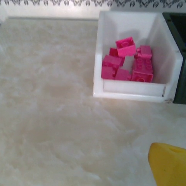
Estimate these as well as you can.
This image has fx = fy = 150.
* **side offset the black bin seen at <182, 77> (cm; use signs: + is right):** 16
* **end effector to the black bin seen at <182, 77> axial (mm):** 134
